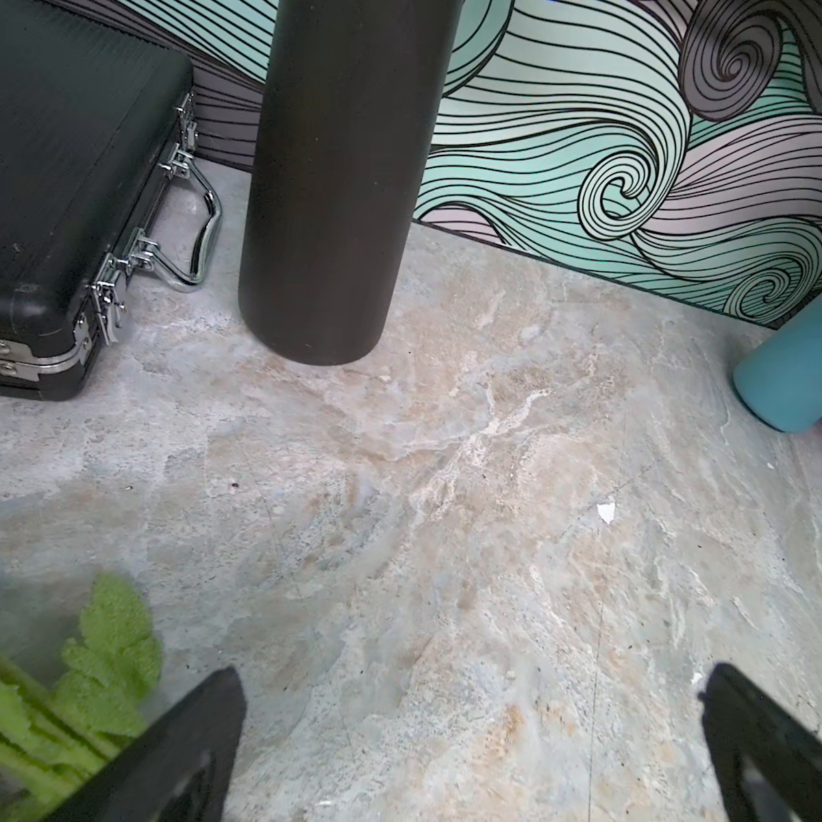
Input: If the camera image were accidentally flipped horizontally once, which side of the gripper would the black vase be on, right or left?
a) left
b) right
Output: b)
Input: If the black vase were moved farther out on its current side of the gripper, which way would it go in the image, left or right?
a) left
b) right
Output: a)
Input: To move the black case at pixel <8, 121> off the picture by the shortest route, should it be slid right or left?
a) left
b) right
Output: a)
